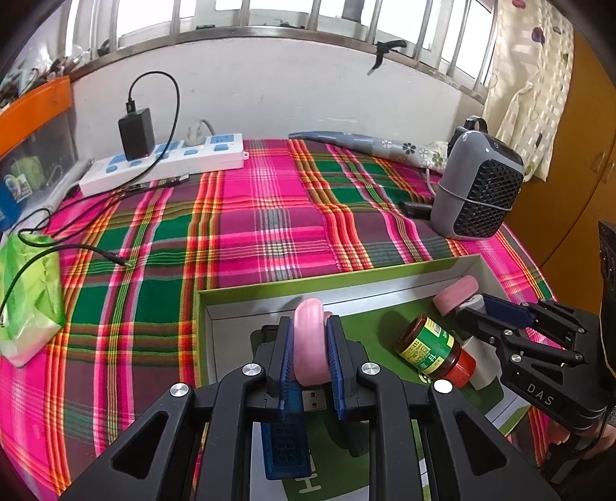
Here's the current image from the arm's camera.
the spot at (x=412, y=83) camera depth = 427 mm
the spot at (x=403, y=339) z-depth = 139 mm
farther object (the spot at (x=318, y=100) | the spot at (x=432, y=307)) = the spot at (x=318, y=100)
